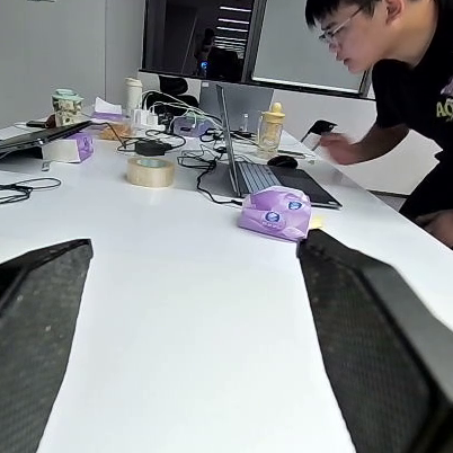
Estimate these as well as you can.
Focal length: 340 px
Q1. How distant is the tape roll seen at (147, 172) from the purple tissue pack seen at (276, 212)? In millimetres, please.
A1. 317

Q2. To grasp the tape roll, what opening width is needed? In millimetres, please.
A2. 100

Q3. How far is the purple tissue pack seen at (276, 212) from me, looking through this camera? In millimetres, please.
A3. 570

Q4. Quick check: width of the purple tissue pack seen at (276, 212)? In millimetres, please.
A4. 116

